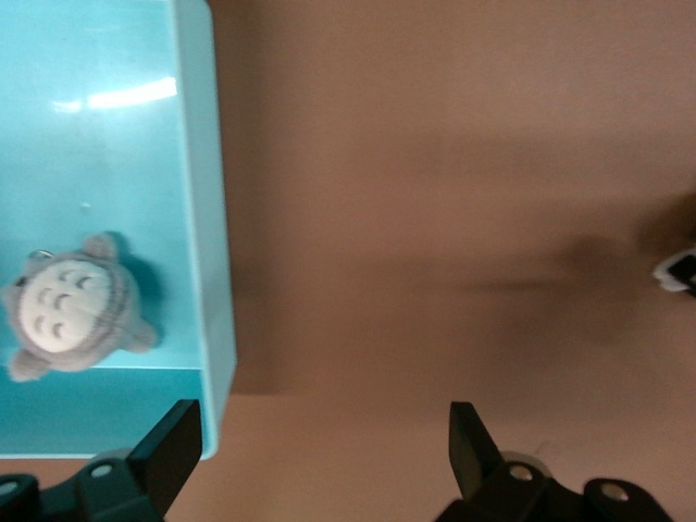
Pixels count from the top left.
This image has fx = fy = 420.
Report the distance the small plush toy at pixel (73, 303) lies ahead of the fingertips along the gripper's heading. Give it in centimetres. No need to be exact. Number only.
14
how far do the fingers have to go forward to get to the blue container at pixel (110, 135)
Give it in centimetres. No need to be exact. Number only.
17
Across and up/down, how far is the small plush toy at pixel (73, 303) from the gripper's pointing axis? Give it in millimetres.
left by 188 and up by 23
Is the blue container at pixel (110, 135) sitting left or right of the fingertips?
left
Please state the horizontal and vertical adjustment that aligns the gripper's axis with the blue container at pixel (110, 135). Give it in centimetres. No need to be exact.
left by 17 and up by 15
